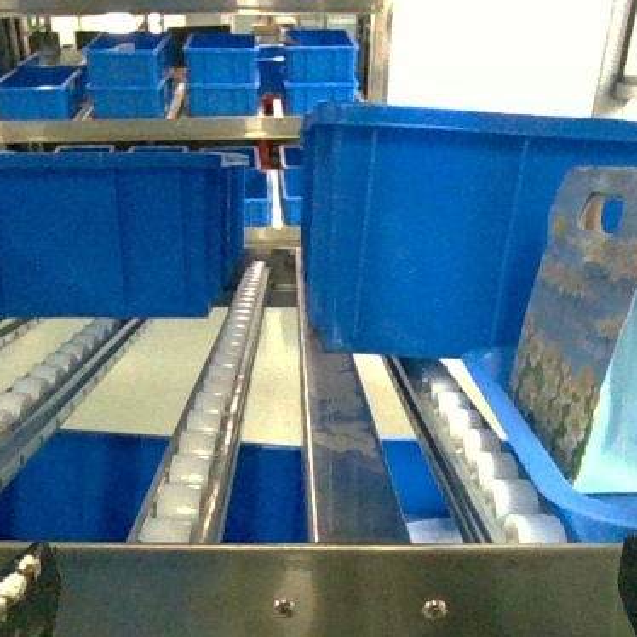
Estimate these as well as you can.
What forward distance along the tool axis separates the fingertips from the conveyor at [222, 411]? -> 33 centimetres in the pointing direction.
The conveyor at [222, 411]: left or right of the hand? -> I'm going with left.
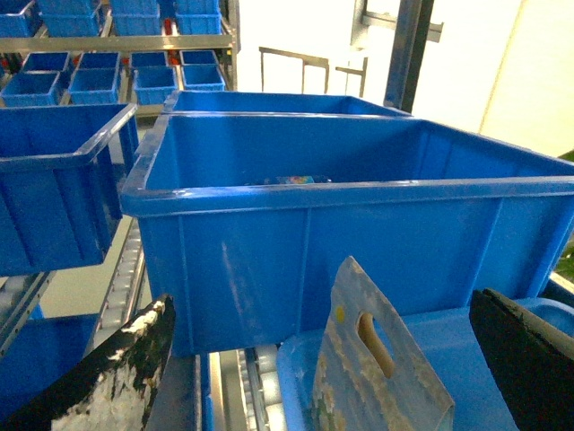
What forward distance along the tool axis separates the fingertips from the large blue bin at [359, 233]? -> 19 centimetres in the pointing direction.
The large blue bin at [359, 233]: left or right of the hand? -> I'm going with right.
